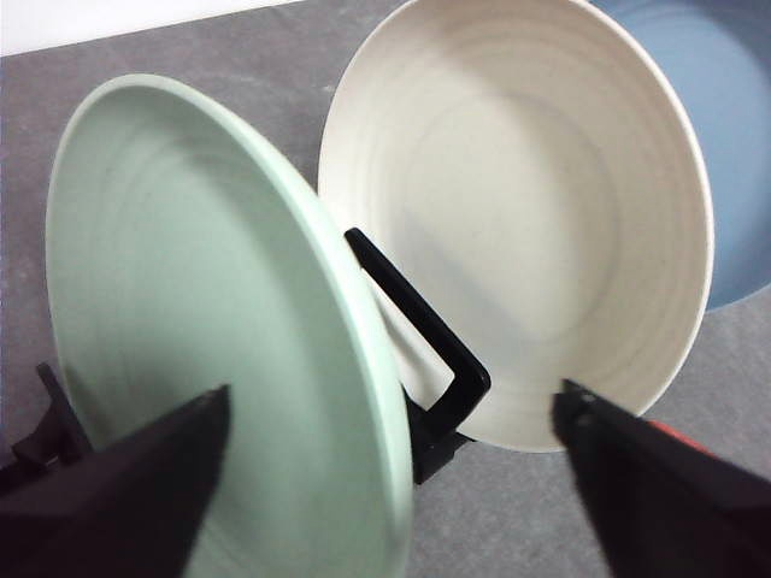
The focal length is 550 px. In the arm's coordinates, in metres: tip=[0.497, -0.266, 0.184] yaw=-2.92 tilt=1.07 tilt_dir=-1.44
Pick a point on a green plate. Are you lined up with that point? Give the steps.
Green plate: pixel (201, 270)
Where the gripper would land, going straight down: (393, 400)
Error right in the picture ~ -0.063 m
Error up in the picture ~ 0.065 m
Picture right, in the arm's axes = (cos(yaw), sin(yaw)) = (cos(-2.92), sin(-2.92)) = (-0.976, -0.220)
Picture up, in the arm's axes = (-sin(yaw), cos(yaw)) = (0.220, -0.976)
Move = error right * picture right + error up * picture up = -0.063 * (-0.976, -0.220) + 0.065 * (0.220, -0.976) = (0.076, -0.050) m
New position = tip + move = (0.497, -0.266) + (0.076, -0.050) = (0.573, -0.316) m
Distance to move = sqrt(0.076**2 + (-0.050)**2) = 0.091 m
Lined up (within 0.02 m)? 0.091 >= 0.02, so no
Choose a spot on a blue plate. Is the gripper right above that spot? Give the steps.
Blue plate: pixel (711, 45)
Where the gripper would land, going straight down: (393, 400)
Error right in the picture ~ 0.184 m
Error up in the picture ~ 0.243 m
Picture right, in the arm's axes = (cos(yaw), sin(yaw)) = (cos(-2.92), sin(-2.92)) = (-0.976, -0.220)
Picture up, in the arm's axes = (-sin(yaw), cos(yaw)) = (0.220, -0.976)
Move = error right * picture right + error up * picture up = 0.184 * (-0.976, -0.220) + 0.243 * (0.220, -0.976) = (-0.126, -0.278) m
New position = tip + move = (0.497, -0.266) + (-0.126, -0.278) = (0.371, -0.544) m
Distance to move = sqrt((-0.126)**2 + (-0.278)**2) = 0.305 m
Lined up (within 0.02 m)? 0.305 >= 0.02, so no
